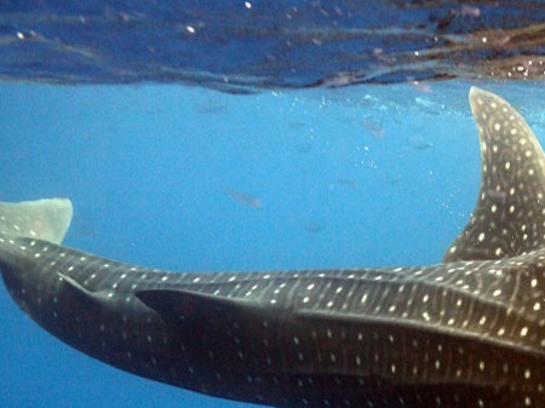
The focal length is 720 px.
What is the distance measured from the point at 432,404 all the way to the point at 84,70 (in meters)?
17.0

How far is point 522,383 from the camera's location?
2933 millimetres

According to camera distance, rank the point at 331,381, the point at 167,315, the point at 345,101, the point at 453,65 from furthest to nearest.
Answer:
1. the point at 345,101
2. the point at 453,65
3. the point at 167,315
4. the point at 331,381

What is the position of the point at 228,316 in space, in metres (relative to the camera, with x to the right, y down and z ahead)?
(-0.24, 0.64, 4.05)

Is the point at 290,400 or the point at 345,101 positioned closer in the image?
the point at 290,400

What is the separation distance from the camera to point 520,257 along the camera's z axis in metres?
3.46

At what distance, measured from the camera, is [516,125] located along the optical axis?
15.4ft

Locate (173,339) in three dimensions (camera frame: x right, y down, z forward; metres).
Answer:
(-0.61, 0.86, 4.52)

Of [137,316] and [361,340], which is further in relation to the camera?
[137,316]

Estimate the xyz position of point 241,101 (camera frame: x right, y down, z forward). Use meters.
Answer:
(-1.42, -5.01, 36.83)

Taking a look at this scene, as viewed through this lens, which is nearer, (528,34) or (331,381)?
(331,381)

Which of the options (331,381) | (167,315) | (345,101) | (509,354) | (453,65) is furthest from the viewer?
(345,101)

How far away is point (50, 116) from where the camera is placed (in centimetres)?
5601

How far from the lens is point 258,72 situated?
16.7 m

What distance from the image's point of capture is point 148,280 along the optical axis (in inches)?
207

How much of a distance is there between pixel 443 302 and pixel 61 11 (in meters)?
11.1

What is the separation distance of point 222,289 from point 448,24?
8.38m

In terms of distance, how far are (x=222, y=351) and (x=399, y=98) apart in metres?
22.7

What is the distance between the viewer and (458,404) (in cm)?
314

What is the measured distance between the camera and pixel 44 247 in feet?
20.8

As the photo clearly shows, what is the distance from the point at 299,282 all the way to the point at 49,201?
482cm

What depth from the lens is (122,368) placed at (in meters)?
5.54

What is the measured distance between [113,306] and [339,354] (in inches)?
80.8
